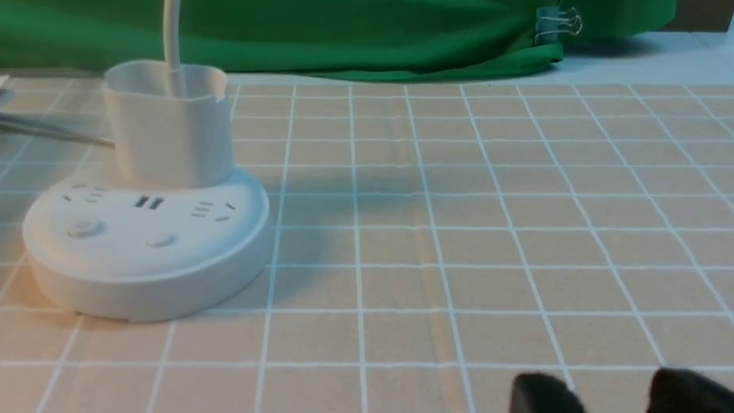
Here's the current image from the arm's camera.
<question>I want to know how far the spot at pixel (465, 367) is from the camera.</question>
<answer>13.4in</answer>
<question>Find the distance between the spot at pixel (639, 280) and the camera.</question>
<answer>15.8in</answer>
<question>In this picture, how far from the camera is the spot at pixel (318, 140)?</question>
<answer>21.0in</answer>
